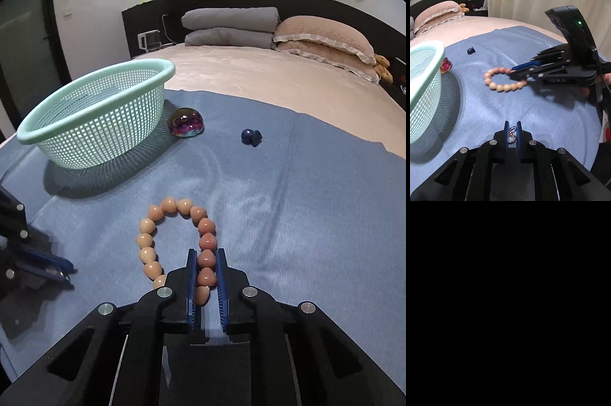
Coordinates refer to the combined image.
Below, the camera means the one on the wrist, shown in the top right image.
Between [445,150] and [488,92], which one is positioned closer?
[445,150]

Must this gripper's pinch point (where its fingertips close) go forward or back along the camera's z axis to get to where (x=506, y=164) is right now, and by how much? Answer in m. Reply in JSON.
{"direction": "back", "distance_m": 0.037}

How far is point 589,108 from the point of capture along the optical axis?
0.157m

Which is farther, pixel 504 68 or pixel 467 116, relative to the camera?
pixel 504 68

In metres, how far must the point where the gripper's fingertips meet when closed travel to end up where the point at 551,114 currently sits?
0.061

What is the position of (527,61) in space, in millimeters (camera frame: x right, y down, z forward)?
(40, -93, 209)

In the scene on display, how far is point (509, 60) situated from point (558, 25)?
0.135 metres

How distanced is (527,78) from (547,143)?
11.3 centimetres

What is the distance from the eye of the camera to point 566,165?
4.8 centimetres

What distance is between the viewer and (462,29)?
1.086 feet

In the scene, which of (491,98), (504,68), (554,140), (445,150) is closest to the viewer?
(445,150)

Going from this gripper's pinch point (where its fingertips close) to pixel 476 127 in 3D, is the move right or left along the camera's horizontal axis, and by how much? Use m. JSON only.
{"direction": "left", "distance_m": 0.046}

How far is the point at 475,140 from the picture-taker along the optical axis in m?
0.104

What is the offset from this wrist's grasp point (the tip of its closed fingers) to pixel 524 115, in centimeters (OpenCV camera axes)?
(1.7, -1.5, 0.0)

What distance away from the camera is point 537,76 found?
0.117 metres

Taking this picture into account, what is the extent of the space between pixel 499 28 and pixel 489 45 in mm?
202

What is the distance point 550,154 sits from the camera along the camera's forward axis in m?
0.066

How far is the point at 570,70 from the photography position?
0.091 meters

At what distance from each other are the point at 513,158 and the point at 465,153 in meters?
0.060

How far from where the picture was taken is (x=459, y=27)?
0.363 m

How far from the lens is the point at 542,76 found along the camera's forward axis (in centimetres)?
11.0

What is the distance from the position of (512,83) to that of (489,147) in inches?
4.65

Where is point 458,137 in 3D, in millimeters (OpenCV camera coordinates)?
(-67, 46, 102)

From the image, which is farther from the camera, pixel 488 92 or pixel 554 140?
pixel 488 92

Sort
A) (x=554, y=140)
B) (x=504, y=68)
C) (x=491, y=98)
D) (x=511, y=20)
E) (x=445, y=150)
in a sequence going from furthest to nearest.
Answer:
1. (x=511, y=20)
2. (x=504, y=68)
3. (x=491, y=98)
4. (x=554, y=140)
5. (x=445, y=150)

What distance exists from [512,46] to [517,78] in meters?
0.136

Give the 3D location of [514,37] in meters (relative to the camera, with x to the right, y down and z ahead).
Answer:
(0.013, -0.218, 0.278)
